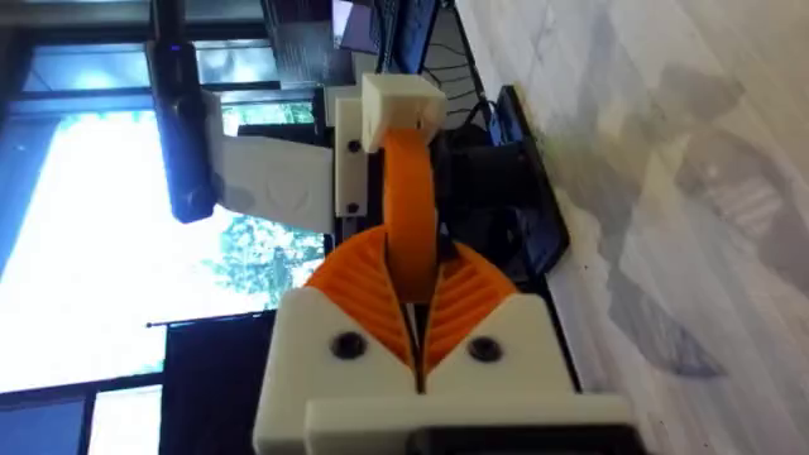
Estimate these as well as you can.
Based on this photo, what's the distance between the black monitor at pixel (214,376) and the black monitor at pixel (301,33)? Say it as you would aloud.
one hundred forty-three centimetres
